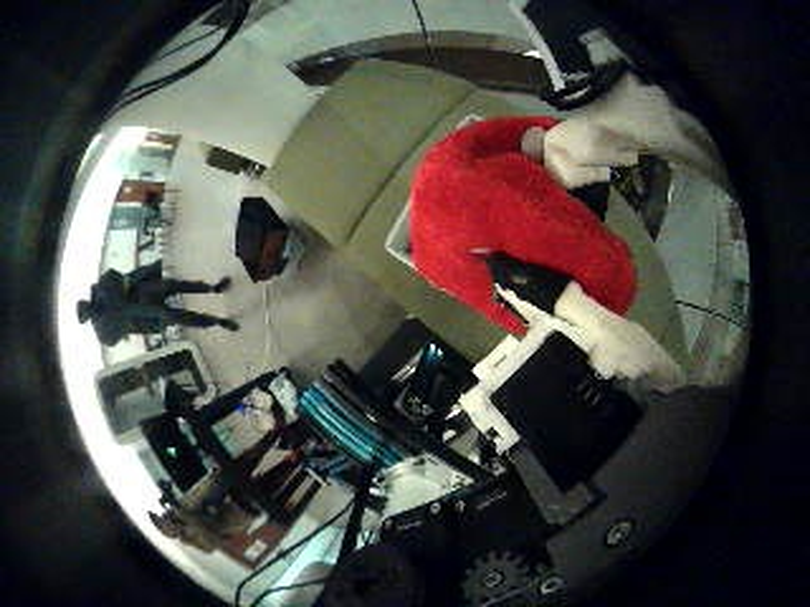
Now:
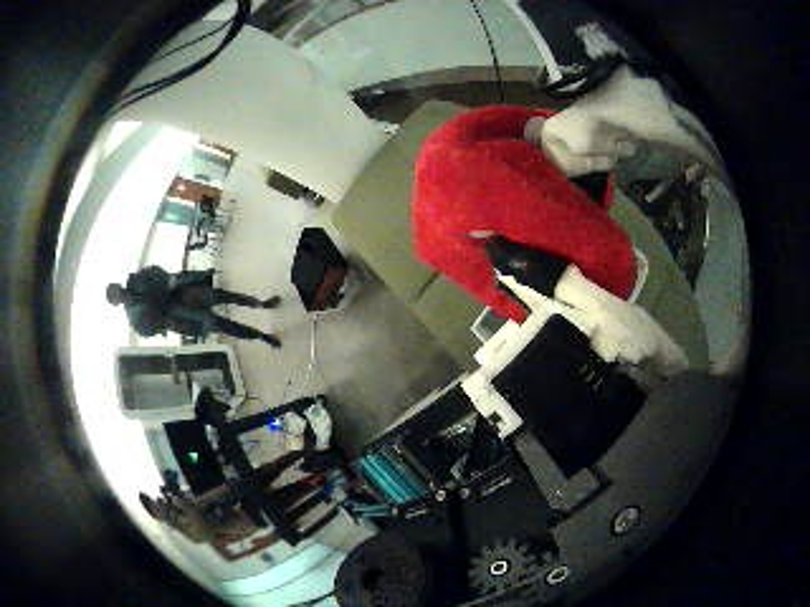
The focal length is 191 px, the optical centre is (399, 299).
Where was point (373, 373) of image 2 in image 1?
[328, 334]
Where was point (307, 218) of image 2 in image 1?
[245, 189]
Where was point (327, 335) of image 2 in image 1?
[280, 305]
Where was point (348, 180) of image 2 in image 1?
[282, 144]
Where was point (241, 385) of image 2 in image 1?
[208, 376]
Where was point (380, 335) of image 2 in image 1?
[330, 295]
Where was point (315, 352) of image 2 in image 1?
[270, 325]
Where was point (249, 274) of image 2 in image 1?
[196, 258]
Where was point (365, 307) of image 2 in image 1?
[312, 269]
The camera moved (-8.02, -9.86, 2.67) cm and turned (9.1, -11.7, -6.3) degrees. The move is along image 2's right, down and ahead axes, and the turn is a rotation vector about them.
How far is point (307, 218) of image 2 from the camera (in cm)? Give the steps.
Match in image 1: (245, 189)
Lens distortion: too large to triangulate
Depth ≈ 169.4 cm
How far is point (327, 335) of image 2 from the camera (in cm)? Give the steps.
Match in image 1: (280, 305)
Lens distortion: too large to triangulate
Depth ≈ 143.7 cm
